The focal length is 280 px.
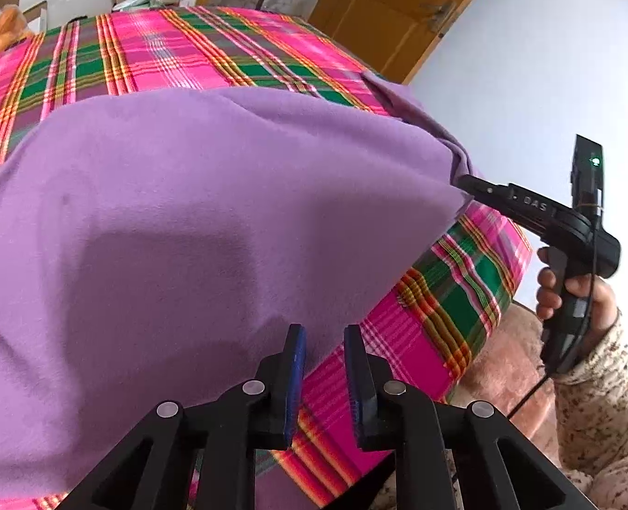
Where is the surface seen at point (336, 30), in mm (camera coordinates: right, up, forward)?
(113, 1317, 1281)

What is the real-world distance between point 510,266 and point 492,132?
1097mm

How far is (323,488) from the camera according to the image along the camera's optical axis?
0.111 metres

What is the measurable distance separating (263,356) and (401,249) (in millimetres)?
126

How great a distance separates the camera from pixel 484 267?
0.840 feet

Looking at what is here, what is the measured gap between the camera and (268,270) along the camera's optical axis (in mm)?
152

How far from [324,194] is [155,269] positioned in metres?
0.116

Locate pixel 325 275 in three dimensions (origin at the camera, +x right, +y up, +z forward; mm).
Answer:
(7, -12, 168)

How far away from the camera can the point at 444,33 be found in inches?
31.87

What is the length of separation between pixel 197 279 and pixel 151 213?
0.044 meters

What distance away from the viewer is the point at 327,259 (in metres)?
0.173

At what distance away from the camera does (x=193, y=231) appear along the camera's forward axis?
0.458 ft

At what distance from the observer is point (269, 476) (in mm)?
107

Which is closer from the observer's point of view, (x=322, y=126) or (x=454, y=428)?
(x=454, y=428)

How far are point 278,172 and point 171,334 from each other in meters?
0.118

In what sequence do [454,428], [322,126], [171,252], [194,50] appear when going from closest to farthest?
[454,428] → [171,252] → [322,126] → [194,50]

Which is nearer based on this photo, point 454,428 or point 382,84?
point 454,428

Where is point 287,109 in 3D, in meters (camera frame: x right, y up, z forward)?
(-0.021, 0.111, 0.197)

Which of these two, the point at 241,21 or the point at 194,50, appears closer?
the point at 194,50

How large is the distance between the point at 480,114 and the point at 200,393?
4.661ft

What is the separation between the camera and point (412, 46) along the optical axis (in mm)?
935

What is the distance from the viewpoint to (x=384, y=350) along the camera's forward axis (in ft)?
0.548

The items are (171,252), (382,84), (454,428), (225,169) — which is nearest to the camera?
(454,428)
